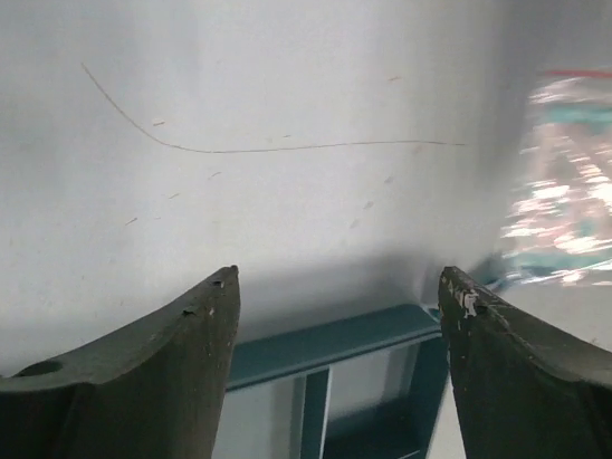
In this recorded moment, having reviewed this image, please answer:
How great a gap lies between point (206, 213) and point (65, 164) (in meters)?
0.05

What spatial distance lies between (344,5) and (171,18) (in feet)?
0.21

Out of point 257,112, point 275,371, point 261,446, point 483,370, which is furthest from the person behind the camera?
point 261,446

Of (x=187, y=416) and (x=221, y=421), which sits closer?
(x=187, y=416)

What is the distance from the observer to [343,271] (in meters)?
0.24

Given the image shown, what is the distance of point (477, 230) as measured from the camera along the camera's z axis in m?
0.27

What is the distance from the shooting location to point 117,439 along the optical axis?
72mm

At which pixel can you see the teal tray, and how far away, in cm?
(346, 395), 28.7 cm

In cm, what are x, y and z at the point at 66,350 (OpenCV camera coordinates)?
(-9.6, 4.9, 20.3)

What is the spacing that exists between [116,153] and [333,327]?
0.441 ft

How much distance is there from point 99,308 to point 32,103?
0.08 meters

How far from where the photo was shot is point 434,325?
251 mm

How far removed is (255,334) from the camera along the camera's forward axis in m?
0.24

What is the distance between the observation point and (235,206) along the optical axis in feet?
0.66

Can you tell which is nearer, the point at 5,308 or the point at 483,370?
the point at 483,370

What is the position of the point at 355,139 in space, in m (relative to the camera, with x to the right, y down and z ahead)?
(0.022, -0.039, 0.206)

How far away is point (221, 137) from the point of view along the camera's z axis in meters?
0.18

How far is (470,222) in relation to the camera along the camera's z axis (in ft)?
0.85
